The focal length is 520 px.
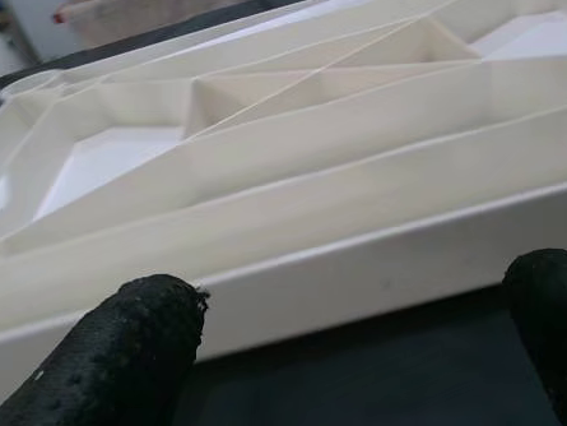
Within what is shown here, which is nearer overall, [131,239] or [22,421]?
[22,421]

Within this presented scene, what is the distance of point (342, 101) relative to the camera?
0.22 m

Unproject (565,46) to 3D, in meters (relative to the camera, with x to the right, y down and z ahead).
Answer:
(0.153, -0.090, 0.277)

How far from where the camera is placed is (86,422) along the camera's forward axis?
0.205 feet

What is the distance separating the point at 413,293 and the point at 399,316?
17 mm

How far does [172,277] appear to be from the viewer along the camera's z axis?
0.10 metres

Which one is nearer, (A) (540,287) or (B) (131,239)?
(A) (540,287)

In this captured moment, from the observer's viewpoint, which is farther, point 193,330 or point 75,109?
point 75,109

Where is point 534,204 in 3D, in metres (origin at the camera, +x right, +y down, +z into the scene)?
(0.069, -0.002, 0.139)

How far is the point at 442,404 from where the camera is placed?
0.470ft

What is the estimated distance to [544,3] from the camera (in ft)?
1.06

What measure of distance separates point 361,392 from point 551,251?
8.5 centimetres

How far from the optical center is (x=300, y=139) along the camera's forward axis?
23.2 cm

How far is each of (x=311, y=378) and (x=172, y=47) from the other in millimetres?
297

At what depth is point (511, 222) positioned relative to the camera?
0.14 m

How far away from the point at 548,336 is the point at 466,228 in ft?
0.21

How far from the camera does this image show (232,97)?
319 millimetres

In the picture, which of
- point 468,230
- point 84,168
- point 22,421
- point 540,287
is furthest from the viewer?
point 84,168

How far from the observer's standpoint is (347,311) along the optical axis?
0.16 m

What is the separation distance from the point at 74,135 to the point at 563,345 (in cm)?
34.7

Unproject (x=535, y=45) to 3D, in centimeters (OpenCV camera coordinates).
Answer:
(14.2, -9.4, 28.9)

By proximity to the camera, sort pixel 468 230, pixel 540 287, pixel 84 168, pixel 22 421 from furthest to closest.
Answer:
pixel 84 168, pixel 468 230, pixel 540 287, pixel 22 421
